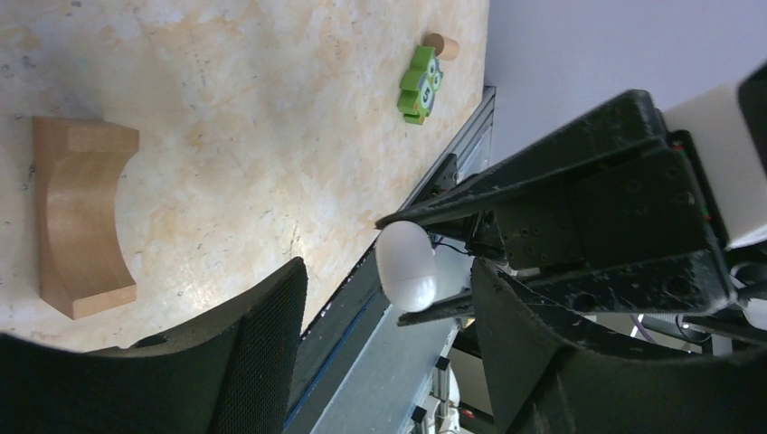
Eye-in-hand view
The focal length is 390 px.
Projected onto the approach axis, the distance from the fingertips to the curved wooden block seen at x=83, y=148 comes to 2.6 centimeters.
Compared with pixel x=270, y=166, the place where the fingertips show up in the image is lower.
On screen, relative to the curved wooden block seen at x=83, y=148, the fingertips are lower.
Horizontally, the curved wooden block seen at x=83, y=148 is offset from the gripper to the left.
